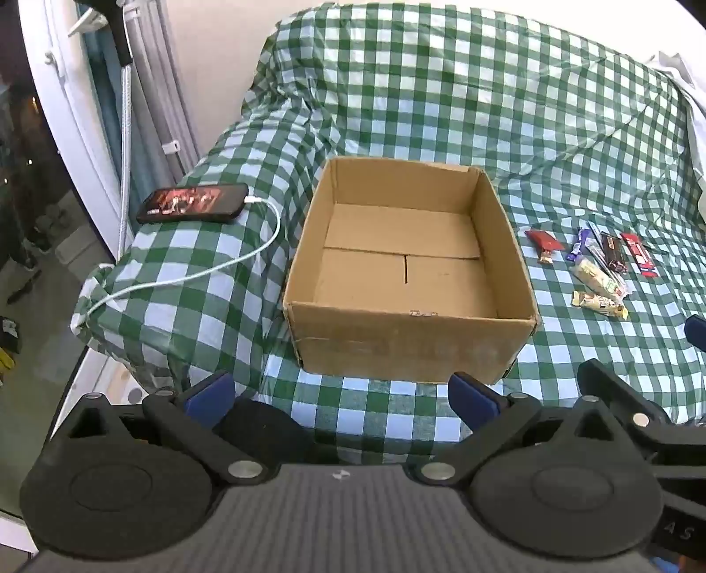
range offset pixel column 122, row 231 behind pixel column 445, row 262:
20 centimeters
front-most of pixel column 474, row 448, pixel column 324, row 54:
pixel column 474, row 448
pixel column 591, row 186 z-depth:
64 centimeters
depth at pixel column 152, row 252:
35 centimeters
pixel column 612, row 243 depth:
53 centimeters
